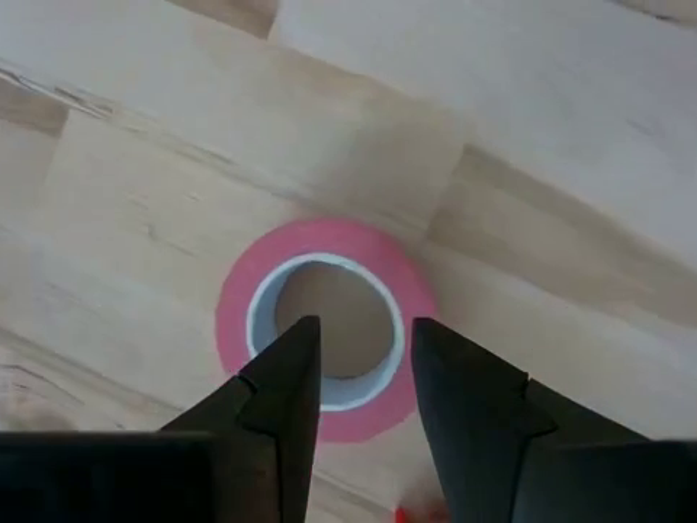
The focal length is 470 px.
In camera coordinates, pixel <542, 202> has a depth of 14.3 cm.
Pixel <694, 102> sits 13.9 cm from the camera.
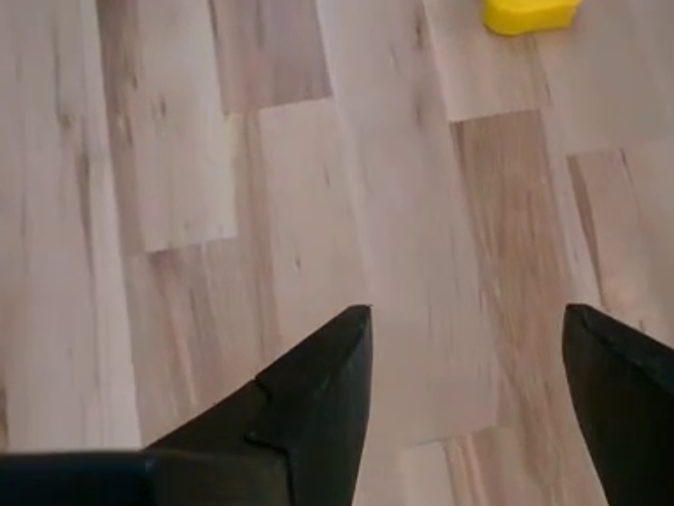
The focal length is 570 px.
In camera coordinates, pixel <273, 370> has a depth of 8.0 cm.
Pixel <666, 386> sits 6.6 cm from the camera.
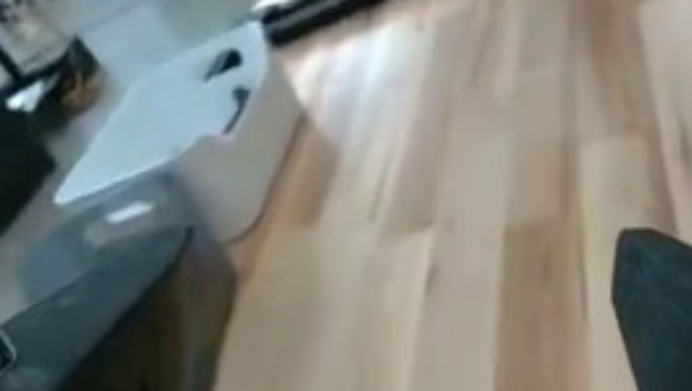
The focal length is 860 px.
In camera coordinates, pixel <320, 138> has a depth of 68.4 cm.
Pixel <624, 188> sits 44.6 cm from the camera.
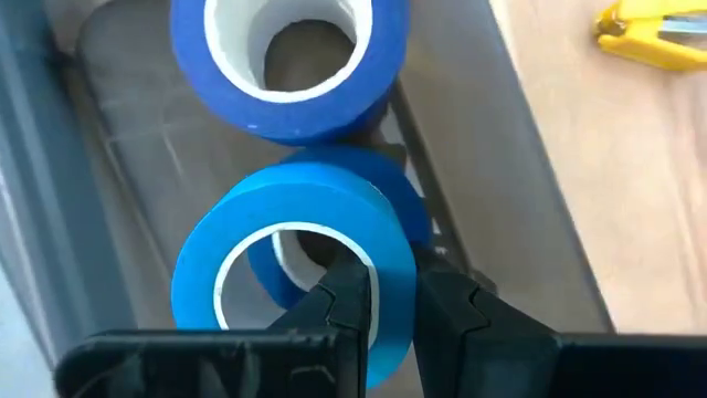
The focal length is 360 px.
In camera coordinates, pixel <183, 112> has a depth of 14.6 cm.
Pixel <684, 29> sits 12.0 cm from the camera.
